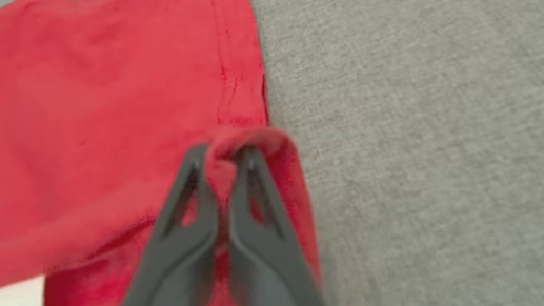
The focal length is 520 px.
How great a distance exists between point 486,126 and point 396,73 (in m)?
0.036

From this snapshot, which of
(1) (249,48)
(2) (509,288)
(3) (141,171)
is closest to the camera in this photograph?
(2) (509,288)

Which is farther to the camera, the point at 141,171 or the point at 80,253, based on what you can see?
the point at 141,171

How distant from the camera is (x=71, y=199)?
0.581 ft

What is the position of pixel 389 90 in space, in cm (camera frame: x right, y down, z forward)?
(3.8, -2.0, 17.0)

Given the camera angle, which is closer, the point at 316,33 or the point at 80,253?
the point at 80,253

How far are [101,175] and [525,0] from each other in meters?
0.155

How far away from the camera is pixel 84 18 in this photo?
0.251m

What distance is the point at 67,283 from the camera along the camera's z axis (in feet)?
0.454

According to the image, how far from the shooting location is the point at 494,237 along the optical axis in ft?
0.434

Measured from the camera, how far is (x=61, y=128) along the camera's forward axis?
20.3cm

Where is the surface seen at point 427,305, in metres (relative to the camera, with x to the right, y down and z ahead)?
(0.037, 0.036, 0.127)

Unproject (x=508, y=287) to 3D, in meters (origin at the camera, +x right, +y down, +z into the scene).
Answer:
(0.054, 0.031, 0.124)

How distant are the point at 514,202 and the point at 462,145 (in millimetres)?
22

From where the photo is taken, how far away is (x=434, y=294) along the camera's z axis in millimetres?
128

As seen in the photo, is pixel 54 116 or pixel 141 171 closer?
pixel 141 171

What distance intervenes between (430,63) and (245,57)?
66 mm

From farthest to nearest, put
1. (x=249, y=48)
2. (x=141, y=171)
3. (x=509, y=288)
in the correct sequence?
(x=249, y=48)
(x=141, y=171)
(x=509, y=288)

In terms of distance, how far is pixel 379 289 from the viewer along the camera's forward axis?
0.133m

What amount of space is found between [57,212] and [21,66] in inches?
4.26

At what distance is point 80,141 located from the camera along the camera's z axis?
194 millimetres

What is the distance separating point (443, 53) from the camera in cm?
17.2

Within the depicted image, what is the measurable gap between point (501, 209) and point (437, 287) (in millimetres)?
26
